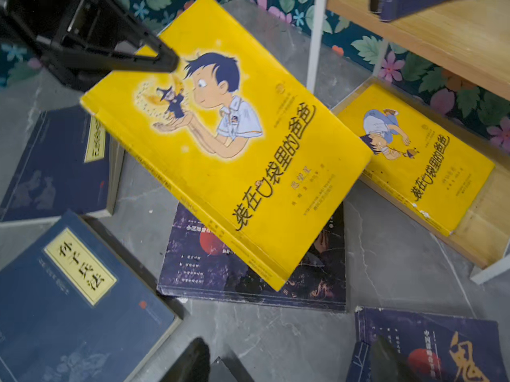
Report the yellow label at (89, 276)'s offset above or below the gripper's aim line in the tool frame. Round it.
12cm down
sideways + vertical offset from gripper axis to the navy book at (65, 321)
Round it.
22cm left / 14cm down
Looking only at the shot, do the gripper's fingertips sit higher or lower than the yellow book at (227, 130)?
lower
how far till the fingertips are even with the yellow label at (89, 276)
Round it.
16cm
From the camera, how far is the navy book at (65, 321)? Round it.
27cm
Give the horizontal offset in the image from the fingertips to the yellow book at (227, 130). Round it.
5cm left
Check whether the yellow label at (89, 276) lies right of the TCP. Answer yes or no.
no
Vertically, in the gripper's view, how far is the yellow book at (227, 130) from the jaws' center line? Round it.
3cm up
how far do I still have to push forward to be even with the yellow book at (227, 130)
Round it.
17cm
